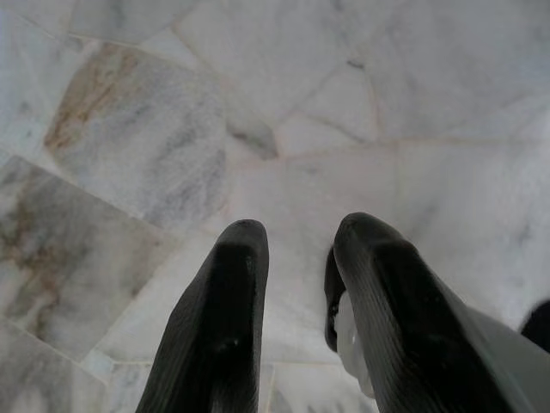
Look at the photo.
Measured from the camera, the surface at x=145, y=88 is 74.2 cm away.
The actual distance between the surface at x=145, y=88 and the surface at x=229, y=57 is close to 19.0 cm.
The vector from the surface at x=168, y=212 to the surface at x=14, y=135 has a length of 42.4 cm.
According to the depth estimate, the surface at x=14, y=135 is 79.5 cm from the camera.
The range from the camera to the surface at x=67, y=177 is 76.1 cm.
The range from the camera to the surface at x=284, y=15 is 70.4 cm.
